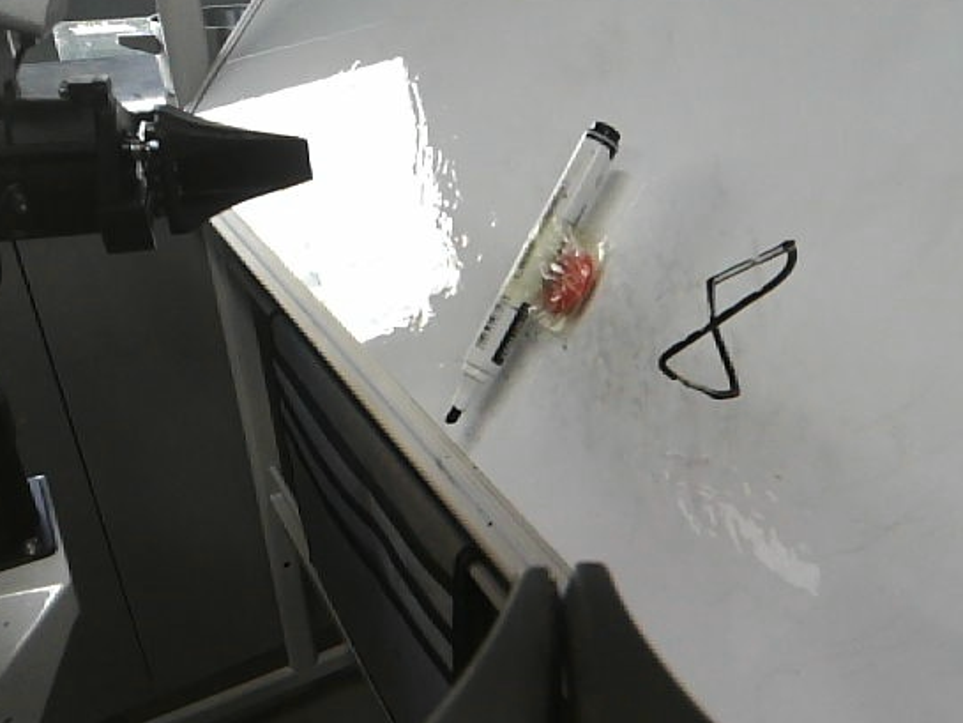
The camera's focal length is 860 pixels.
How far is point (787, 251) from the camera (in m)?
0.300
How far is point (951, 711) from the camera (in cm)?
21.3
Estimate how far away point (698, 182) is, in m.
0.341
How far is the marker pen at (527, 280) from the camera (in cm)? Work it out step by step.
Real span ≈ 13.8 cm
Edges: (451, 424), (611, 126)
Span in the image = √((611 − 451)² + (424 − 126)²) = 338 px
Depth = focal length × real span ÷ span in the image = 860 × 13.8 ÷ 338 = 35.1 cm
